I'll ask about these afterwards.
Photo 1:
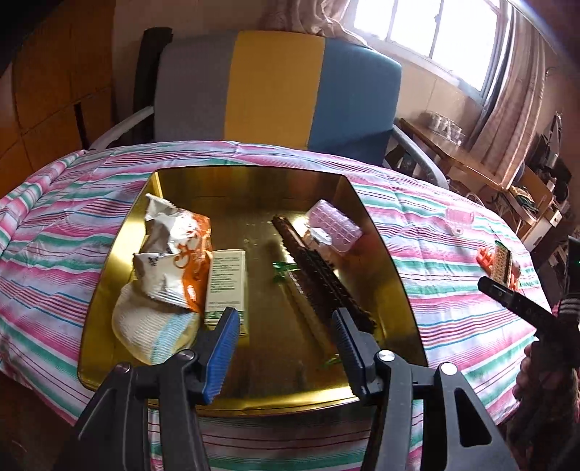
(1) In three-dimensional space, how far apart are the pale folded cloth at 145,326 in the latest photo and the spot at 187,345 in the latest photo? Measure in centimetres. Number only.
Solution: 3.8
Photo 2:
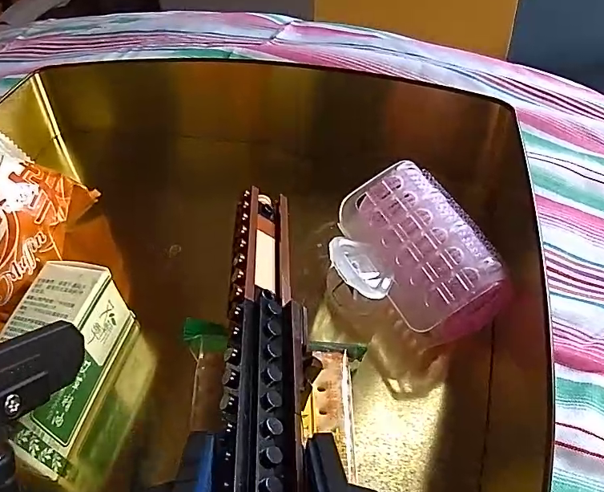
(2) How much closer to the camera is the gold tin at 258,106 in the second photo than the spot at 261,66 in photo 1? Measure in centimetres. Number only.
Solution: 42.2
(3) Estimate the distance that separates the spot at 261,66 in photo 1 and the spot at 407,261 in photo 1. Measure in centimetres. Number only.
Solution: 91.9
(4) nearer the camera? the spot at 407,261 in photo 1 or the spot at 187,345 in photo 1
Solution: spot at 187,345 in photo 1
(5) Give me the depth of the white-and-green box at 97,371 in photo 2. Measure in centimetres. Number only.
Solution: 16.0
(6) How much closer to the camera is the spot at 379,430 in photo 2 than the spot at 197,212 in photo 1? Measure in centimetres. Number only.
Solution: 11.9
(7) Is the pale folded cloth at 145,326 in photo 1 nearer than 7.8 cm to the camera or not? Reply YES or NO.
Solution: NO.
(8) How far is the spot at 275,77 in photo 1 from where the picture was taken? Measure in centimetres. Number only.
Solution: 71.1
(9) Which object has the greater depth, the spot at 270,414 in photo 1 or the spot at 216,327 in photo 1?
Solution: spot at 270,414 in photo 1
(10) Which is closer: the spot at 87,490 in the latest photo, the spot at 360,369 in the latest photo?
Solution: spot at 87,490 in the latest photo
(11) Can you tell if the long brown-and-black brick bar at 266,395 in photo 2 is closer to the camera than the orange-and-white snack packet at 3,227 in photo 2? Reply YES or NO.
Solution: YES.
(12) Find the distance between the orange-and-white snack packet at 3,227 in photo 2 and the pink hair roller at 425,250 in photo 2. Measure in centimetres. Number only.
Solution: 15.2
